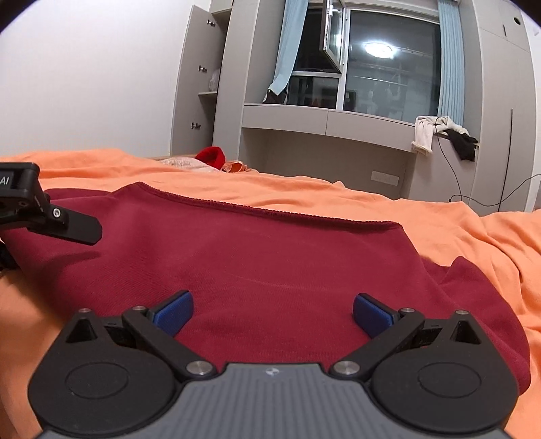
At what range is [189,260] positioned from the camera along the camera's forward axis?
20.2 centimetres

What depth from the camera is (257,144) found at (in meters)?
2.205

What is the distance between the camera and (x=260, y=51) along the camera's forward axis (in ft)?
5.847

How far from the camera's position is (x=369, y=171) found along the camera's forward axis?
83.14 inches

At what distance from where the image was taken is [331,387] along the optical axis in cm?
5.2

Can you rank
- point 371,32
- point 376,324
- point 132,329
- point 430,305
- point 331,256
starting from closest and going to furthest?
1. point 132,329
2. point 376,324
3. point 430,305
4. point 331,256
5. point 371,32

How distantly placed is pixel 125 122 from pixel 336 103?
190.5cm

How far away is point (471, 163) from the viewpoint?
129.2cm

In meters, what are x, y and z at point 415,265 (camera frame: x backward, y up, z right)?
(-0.232, -0.032, 0.148)

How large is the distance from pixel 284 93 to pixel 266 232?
2.142 meters

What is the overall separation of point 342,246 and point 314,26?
9.179ft

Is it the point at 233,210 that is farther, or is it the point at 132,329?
the point at 233,210

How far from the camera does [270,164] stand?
244.1 centimetres

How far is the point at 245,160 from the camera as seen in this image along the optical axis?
2.113m

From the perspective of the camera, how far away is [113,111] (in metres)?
1.354

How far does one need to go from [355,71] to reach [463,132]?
136.9 cm

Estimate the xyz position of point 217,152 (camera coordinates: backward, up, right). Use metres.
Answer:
(-1.337, 0.467, -0.318)

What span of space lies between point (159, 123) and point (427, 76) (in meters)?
2.656

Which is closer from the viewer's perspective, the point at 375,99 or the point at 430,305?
the point at 430,305

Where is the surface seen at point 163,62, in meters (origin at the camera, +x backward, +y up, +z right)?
(-1.543, 1.416, -0.908)

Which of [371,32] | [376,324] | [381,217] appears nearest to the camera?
[376,324]

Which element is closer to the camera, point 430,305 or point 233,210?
point 430,305

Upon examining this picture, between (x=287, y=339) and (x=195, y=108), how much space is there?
7.867 ft
